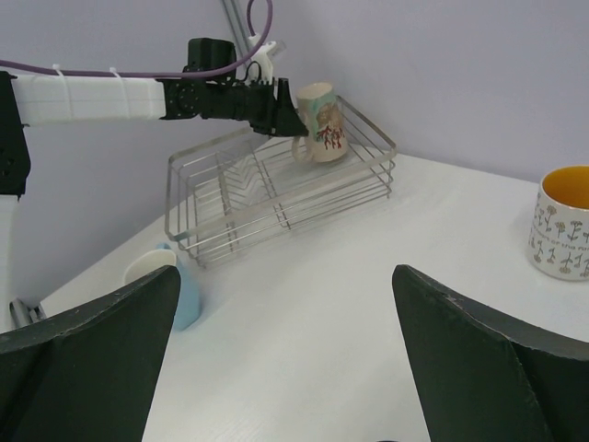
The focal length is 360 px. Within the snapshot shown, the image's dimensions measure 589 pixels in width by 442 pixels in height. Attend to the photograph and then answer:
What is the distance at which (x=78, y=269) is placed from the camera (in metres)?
0.794

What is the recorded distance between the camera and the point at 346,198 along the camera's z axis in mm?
694

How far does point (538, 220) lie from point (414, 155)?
0.346 m

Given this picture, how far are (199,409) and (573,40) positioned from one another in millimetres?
668

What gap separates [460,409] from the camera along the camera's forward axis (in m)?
0.092

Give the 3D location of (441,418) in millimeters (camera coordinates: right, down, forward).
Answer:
(43, 57, 104)

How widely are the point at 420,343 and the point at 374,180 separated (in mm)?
620

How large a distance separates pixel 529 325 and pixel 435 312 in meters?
0.025

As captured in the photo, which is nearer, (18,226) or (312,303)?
(312,303)

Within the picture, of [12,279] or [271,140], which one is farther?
[271,140]

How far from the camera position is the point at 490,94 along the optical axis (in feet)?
1.863

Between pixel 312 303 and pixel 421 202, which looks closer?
pixel 312 303

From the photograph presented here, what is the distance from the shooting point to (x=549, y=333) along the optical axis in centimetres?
8.2

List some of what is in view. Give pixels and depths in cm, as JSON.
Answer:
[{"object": "blue cup", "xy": [188, 298], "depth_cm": 53.2}, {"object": "rack", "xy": [276, 198], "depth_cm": 62.5}, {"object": "dotted mug", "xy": [563, 221], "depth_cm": 39.8}, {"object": "cream mug", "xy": [317, 120], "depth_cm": 69.6}]

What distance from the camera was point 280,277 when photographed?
1.918ft

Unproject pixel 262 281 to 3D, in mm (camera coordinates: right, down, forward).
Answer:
(-52, 93, 589)

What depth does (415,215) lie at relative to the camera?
0.612 meters

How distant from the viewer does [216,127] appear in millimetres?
922
